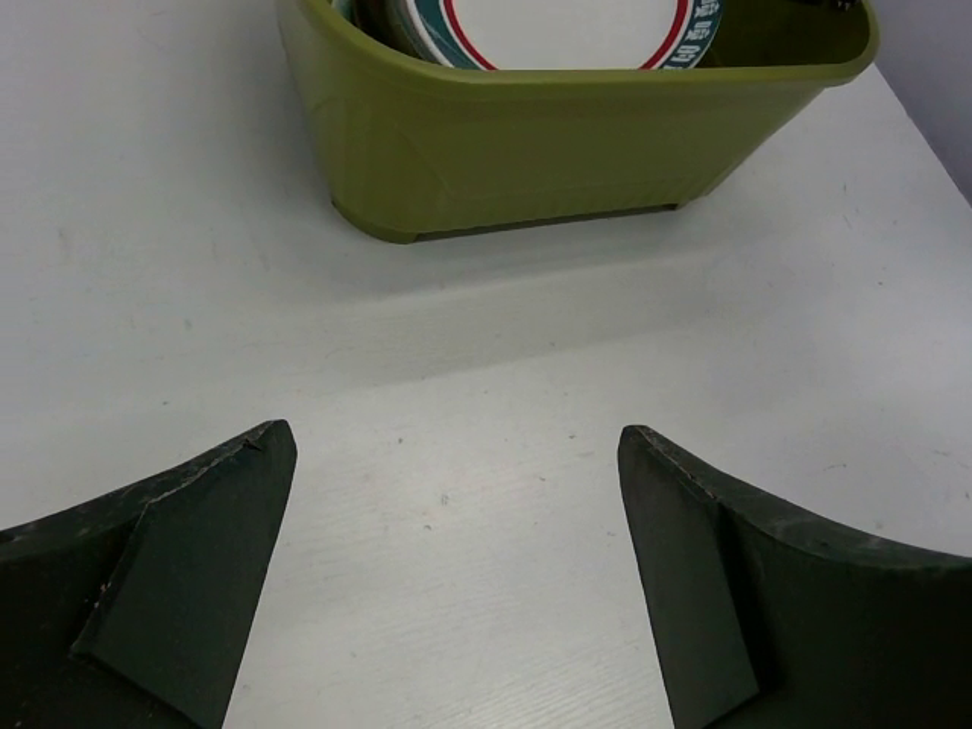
The fingertips would draw level with the small plate at pixel [460, 34] after a forward move of 31.7 cm.
